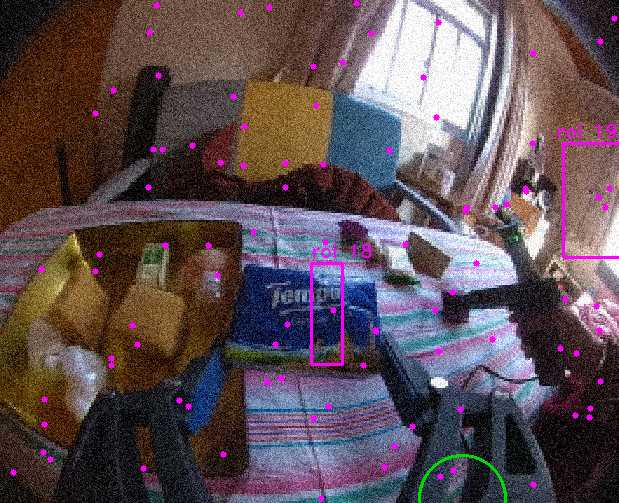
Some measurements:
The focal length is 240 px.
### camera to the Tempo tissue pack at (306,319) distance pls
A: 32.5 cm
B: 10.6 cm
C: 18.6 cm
B

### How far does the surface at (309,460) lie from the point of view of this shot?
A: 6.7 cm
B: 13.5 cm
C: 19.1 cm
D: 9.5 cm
B

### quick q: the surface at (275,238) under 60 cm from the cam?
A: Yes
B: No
A

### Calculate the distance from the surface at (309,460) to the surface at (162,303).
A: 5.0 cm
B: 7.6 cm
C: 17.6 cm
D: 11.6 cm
C

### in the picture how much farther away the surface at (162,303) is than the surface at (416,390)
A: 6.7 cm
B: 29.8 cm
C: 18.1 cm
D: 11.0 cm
D

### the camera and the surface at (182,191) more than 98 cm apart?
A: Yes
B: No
B

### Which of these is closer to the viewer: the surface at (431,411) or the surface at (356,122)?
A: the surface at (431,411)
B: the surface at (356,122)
A

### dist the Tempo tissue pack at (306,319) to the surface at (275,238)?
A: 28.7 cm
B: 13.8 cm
A

